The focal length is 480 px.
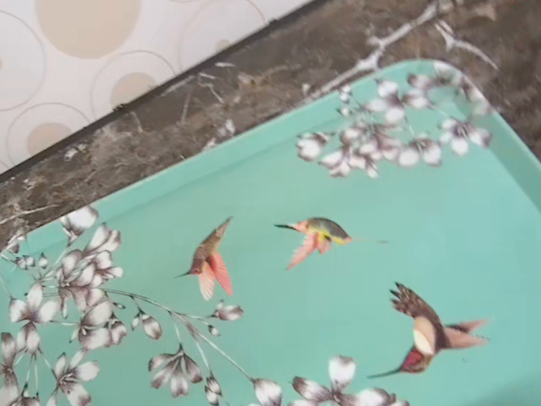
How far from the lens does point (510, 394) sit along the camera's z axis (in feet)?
1.058

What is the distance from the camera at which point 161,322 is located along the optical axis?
1.230 feet

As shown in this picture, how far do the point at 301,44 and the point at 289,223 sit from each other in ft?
0.634

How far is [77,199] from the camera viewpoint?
462 millimetres

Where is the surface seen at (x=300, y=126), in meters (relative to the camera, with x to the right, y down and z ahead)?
(0.021, -0.061, 0.449)

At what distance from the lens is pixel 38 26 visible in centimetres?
44.8

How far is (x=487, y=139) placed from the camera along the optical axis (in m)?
0.414

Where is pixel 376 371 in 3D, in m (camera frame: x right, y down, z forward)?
(0.066, 0.106, 0.337)

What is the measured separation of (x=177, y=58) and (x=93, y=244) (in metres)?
0.230

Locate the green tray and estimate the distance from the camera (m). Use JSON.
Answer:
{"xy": [525, 277], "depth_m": 0.358}

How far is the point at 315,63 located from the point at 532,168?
204 mm

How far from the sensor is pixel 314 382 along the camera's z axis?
1.109ft

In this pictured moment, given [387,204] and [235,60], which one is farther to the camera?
[235,60]

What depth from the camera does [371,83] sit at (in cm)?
45.1

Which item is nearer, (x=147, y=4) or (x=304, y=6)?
(x=147, y=4)

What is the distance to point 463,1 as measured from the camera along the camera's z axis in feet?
1.642

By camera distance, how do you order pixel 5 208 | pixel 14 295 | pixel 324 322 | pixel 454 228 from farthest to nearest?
pixel 5 208, pixel 14 295, pixel 454 228, pixel 324 322

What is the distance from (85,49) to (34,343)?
0.939 feet
